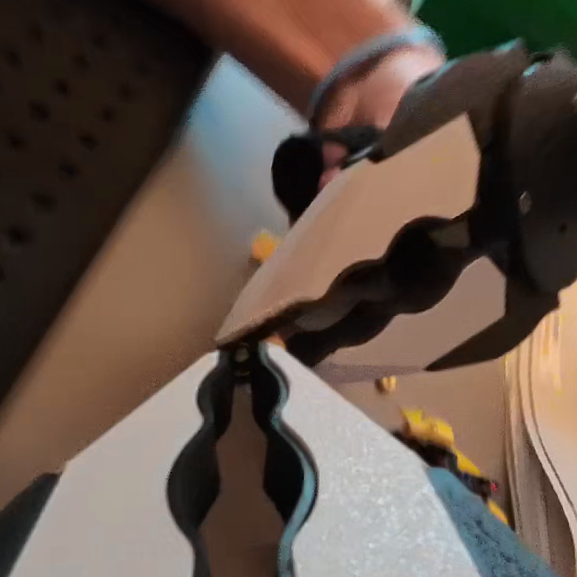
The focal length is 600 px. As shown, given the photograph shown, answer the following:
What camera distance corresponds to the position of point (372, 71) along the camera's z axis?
283 mm

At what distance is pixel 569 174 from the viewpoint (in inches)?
8.75

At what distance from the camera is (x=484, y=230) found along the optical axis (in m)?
0.21

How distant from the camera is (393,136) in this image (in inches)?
6.95

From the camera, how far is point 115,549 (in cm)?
7.4

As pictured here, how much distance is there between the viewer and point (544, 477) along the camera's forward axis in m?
0.30

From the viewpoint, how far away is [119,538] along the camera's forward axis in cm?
7.6

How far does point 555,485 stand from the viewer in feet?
0.92
